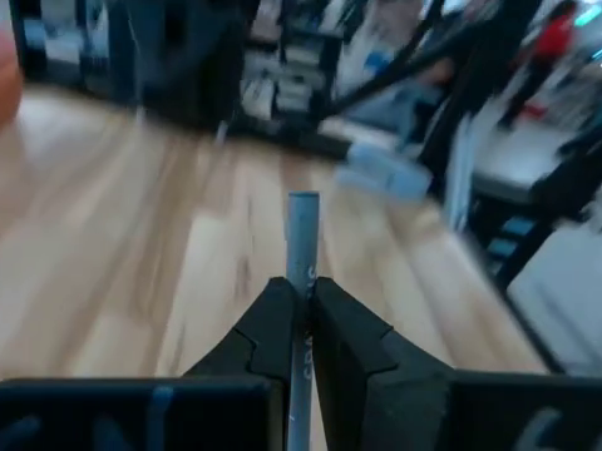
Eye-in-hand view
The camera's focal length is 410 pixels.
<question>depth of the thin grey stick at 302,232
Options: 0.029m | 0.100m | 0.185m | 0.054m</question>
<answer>0.100m</answer>
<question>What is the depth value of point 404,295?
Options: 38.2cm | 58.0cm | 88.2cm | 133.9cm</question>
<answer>38.2cm</answer>
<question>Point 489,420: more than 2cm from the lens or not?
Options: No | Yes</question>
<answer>Yes</answer>
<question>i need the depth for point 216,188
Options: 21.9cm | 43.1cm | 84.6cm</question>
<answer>43.1cm</answer>
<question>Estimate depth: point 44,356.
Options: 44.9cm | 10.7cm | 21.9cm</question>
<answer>21.9cm</answer>
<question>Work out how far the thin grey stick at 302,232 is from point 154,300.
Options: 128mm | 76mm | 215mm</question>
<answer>215mm</answer>
